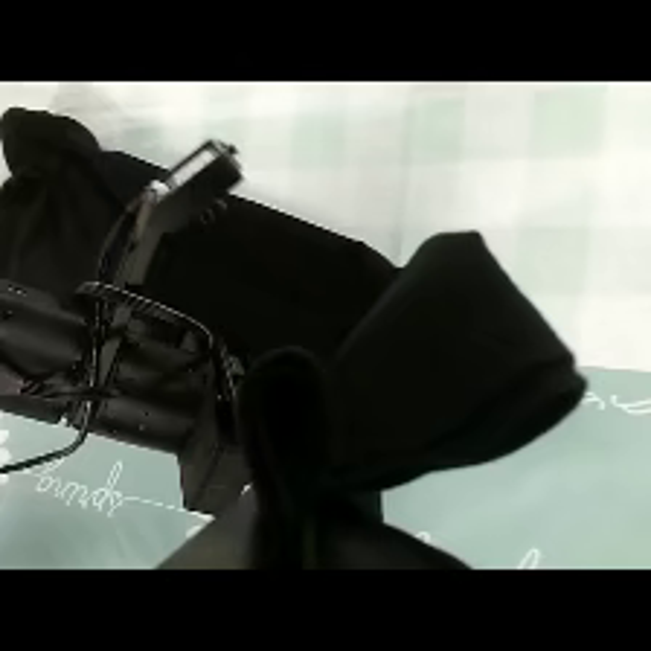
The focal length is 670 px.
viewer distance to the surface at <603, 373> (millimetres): 377
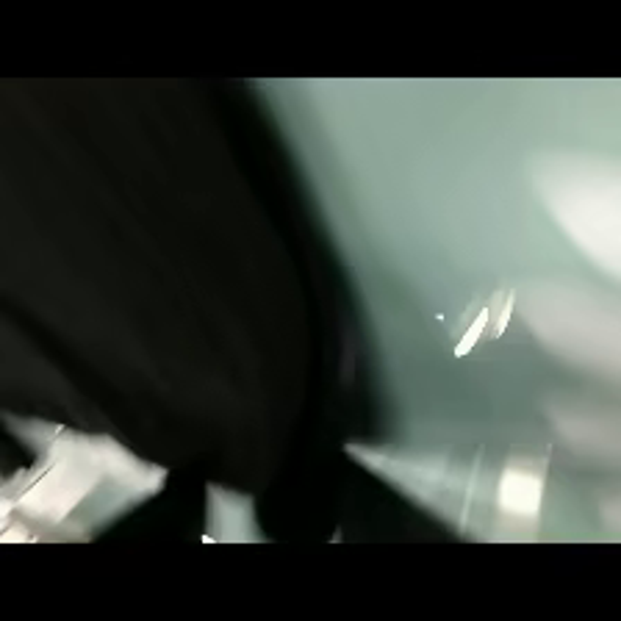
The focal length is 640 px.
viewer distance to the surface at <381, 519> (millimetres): 143
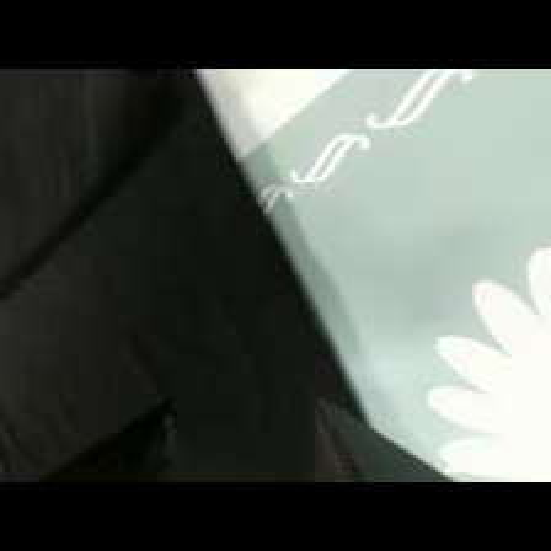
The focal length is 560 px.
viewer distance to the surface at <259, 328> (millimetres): 250
